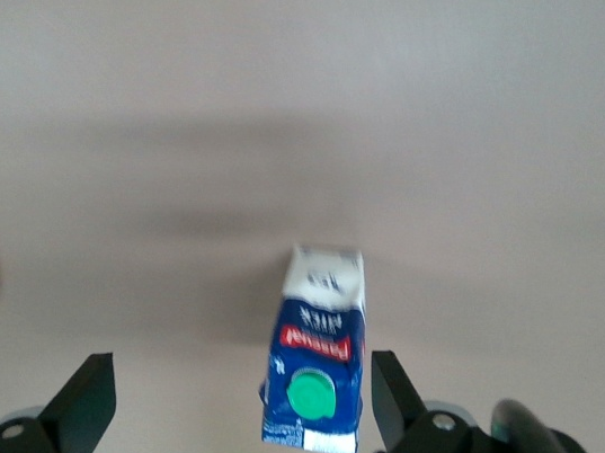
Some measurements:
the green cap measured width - 35 mm.
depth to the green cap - 314 mm.
